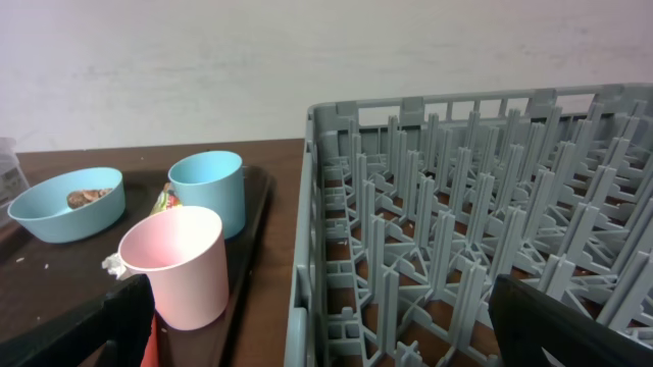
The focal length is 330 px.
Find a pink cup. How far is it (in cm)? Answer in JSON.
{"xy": [170, 249], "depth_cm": 29.0}
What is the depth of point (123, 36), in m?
0.549
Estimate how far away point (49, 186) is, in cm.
42.5
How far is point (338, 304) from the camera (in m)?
0.283
